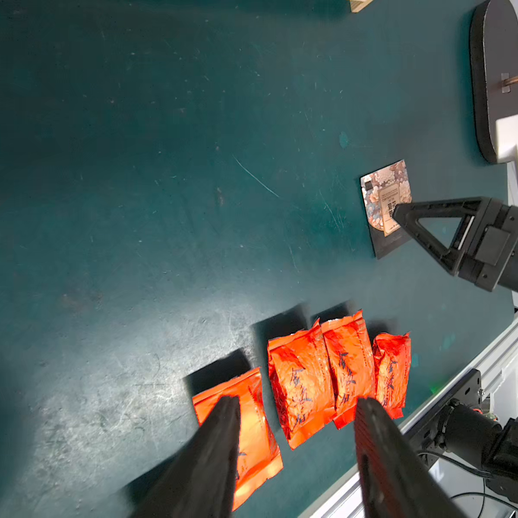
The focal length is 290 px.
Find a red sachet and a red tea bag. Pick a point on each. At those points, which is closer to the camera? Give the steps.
Red sachet: at (299, 364), depth ≈ 24.4 cm
Red tea bag: at (391, 348), depth ≈ 31.4 cm
Comparison: 24.4 < 31.4
Closer: red sachet
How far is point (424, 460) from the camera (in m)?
0.39
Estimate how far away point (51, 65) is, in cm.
16.3
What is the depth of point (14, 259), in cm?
16.0
